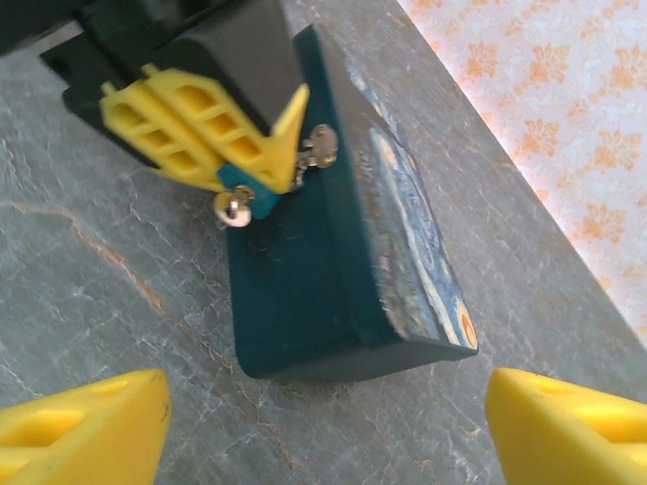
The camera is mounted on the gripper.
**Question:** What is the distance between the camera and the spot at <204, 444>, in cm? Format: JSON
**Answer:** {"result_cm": 19.6}

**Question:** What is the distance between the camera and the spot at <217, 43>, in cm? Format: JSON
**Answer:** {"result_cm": 10.2}

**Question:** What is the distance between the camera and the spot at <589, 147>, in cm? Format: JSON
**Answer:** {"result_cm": 50.8}

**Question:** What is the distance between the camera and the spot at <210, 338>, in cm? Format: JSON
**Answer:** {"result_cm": 22.3}

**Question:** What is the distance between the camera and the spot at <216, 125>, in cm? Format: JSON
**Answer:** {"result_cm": 12.5}

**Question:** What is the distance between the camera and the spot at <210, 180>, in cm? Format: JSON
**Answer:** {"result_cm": 15.1}

